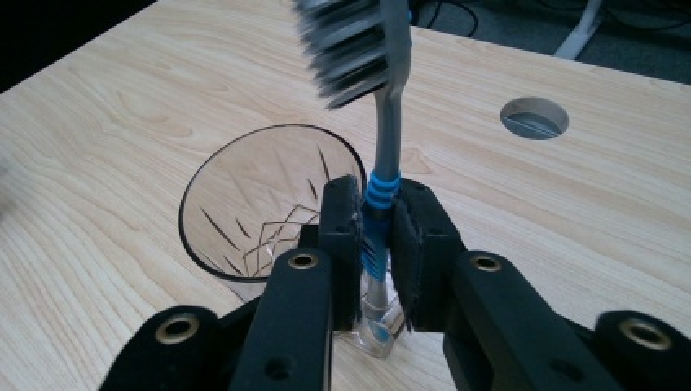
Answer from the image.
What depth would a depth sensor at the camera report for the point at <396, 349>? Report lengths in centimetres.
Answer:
19.4
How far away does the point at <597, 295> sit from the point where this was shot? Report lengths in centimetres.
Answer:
19.5
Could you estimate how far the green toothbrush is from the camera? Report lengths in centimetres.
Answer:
not visible
